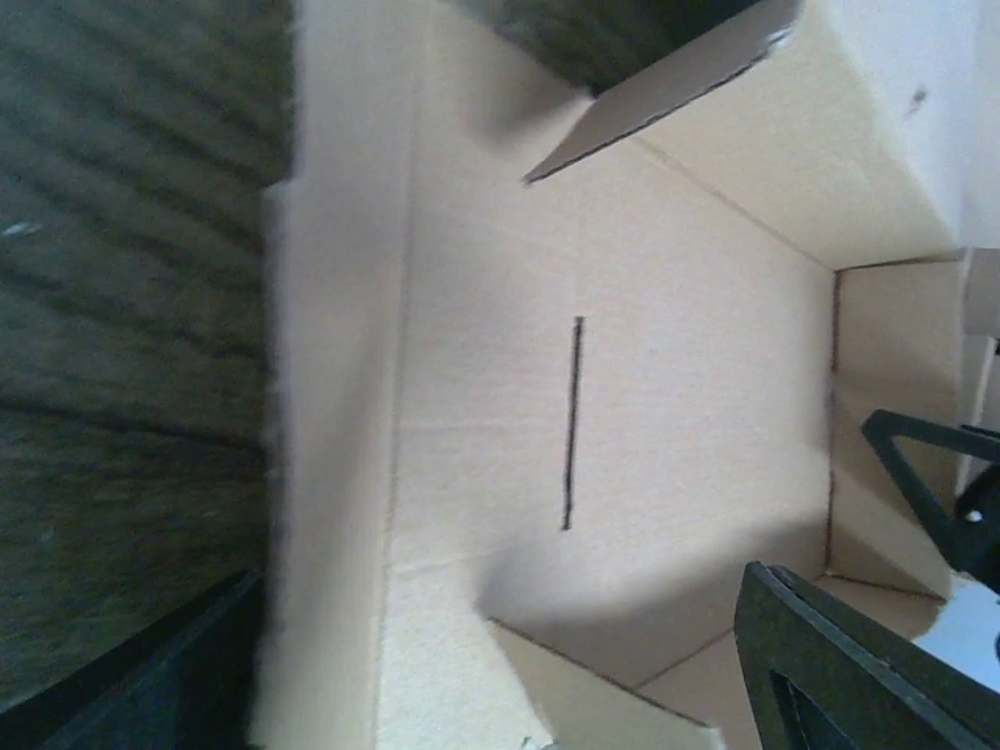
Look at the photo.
From fingertips to the box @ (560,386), what's the distance? I need it in centimeters.

~11.0 cm

